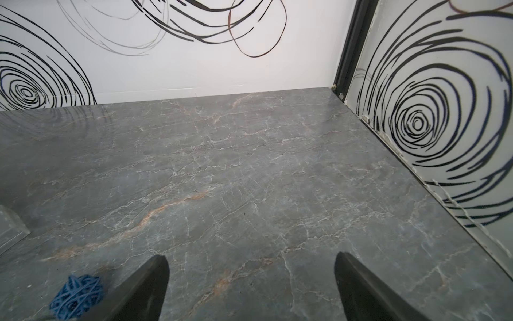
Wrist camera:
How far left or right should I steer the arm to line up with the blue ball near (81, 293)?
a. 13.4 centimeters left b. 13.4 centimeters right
a. 13.4 centimeters left
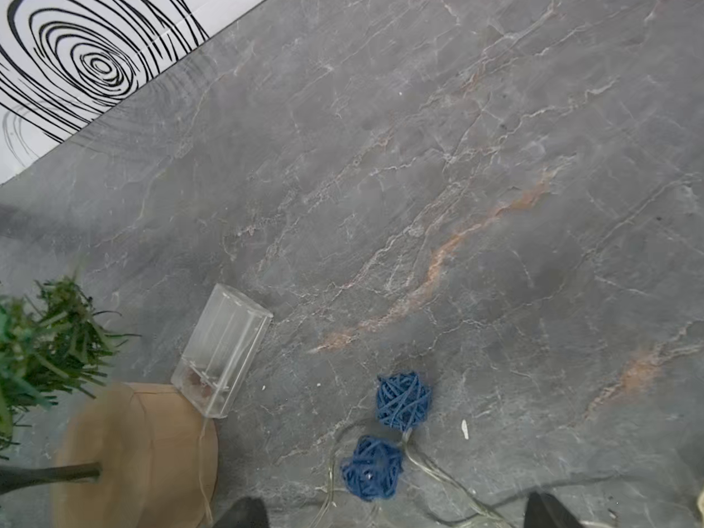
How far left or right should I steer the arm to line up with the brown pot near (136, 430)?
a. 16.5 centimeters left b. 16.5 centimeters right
a. 16.5 centimeters left
